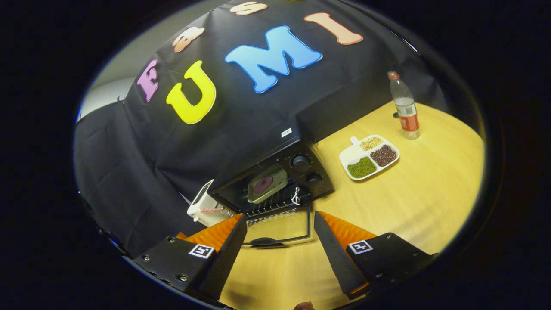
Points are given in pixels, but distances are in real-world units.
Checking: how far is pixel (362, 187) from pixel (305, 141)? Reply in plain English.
About 191mm apart.
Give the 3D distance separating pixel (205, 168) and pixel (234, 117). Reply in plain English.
~395mm
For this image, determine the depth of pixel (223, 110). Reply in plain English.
Depth: 554mm.
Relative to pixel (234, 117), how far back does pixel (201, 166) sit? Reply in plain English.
Depth difference is 156mm.
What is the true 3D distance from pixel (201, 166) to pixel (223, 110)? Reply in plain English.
Just about 395mm.
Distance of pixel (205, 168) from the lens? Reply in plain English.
About 728mm.
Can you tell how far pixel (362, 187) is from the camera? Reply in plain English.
Roughly 283mm.
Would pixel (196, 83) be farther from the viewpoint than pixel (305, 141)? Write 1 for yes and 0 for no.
1
